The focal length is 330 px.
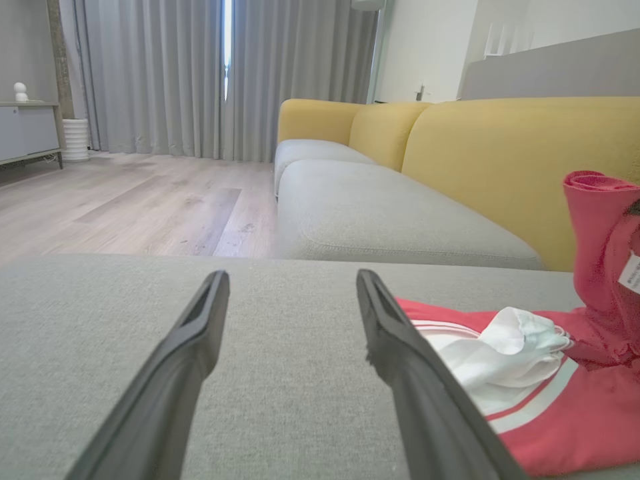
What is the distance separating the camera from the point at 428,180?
1395mm

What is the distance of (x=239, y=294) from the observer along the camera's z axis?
34.1 cm

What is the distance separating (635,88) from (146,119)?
3.726 metres

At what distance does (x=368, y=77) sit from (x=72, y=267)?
3.663 m

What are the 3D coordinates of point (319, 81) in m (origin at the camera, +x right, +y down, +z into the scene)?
(-0.015, -1.641, 3.439)

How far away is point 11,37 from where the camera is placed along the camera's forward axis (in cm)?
215.9

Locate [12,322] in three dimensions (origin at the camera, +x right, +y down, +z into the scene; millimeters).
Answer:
(-280, 75, 262)

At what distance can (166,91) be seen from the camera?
10.745 ft

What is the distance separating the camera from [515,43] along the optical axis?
1704 millimetres

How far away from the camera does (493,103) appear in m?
1.129

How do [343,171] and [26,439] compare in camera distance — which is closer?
[26,439]

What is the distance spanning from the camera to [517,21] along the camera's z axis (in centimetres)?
168.6

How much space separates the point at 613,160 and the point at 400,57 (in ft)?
7.839

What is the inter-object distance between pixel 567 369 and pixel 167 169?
3.035 meters

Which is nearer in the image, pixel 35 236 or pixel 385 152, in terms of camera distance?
pixel 35 236

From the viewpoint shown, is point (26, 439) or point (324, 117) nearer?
point (26, 439)

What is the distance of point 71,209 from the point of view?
158.7 centimetres

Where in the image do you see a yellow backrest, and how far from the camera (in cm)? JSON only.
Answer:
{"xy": [497, 153], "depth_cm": 98.9}
